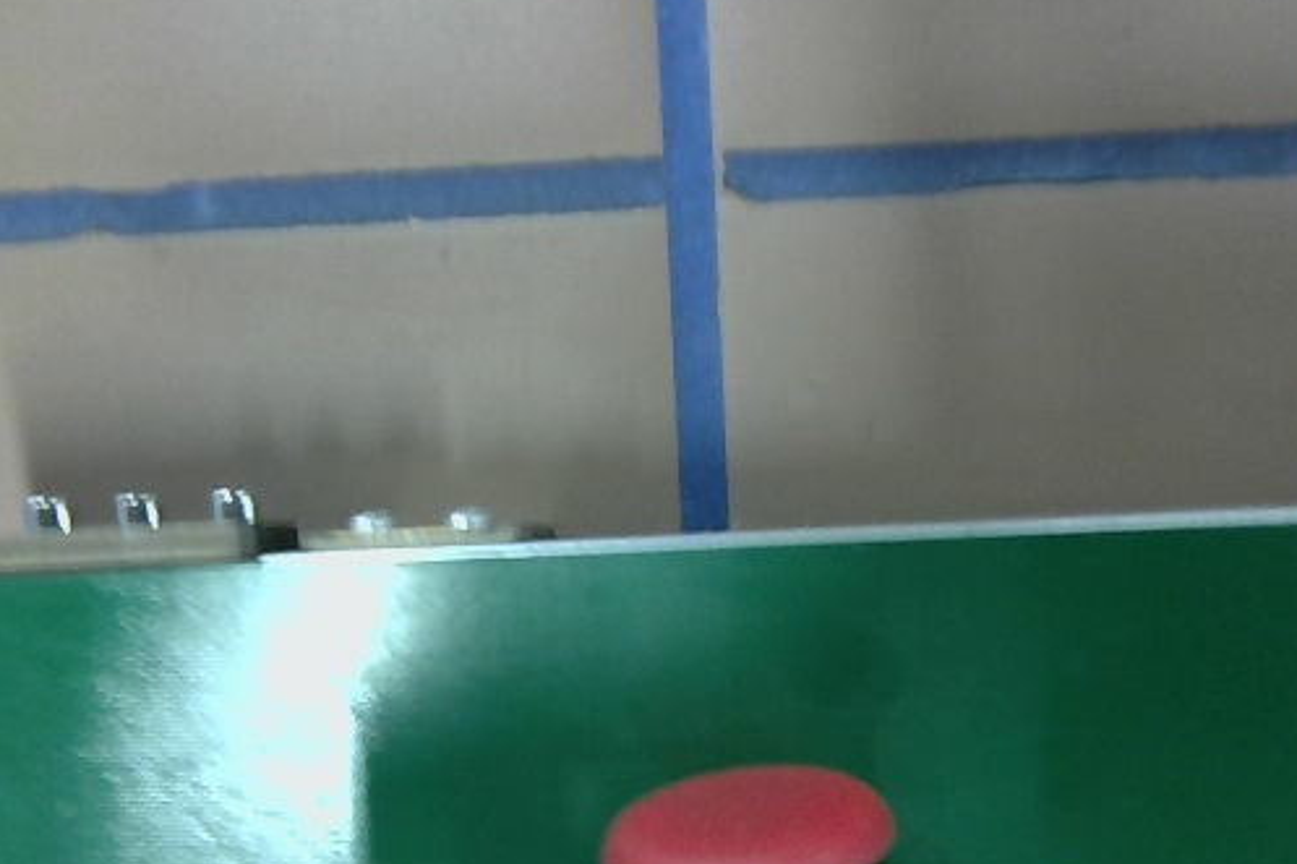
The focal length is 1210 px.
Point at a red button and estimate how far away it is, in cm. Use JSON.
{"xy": [763, 836], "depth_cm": 16.8}
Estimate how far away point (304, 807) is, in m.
0.187
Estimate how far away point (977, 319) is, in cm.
24.5
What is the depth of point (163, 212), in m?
0.245
